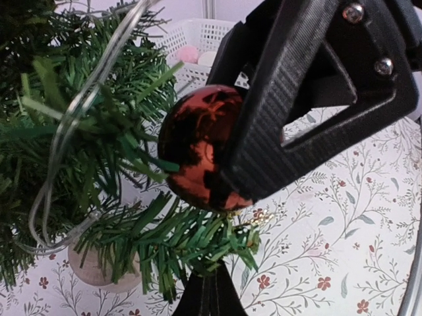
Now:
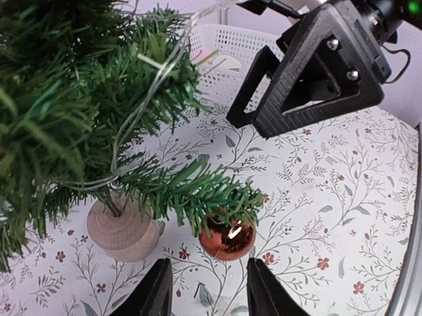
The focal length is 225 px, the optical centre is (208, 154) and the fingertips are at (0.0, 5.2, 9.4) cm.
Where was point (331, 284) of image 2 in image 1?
[333, 305]
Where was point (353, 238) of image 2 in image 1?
[357, 252]
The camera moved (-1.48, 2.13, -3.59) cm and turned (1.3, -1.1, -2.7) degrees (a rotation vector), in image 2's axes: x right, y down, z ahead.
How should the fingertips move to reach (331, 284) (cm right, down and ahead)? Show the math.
In image 1: (333, 305)
Lens distortion: too large to triangulate
Estimated depth ~ 21.7 cm
Right of the camera ~ 15.2 cm
Down from the camera ~ 15.9 cm
From the fingertips = (right, down, depth) - fingertips = (15.2, 15.9, 21.7) - (0.0, 5.2, 9.4) = (15.2, 10.7, 12.3) cm
Is that point where the fingertips would close? no
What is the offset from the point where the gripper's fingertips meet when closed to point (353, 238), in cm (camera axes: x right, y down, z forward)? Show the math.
In image 1: (357, 252)
Lens distortion: too large to triangulate
Estimated depth ~ 25.6 cm
Right of the camera ~ 20.3 cm
Down from the camera ~ 11.8 cm
From the fingertips = (right, down, depth) - fingertips = (20.3, 11.8, 25.6) - (0.0, 5.2, 9.4) = (20.3, 6.6, 16.2) cm
Is that point where the fingertips would close? no
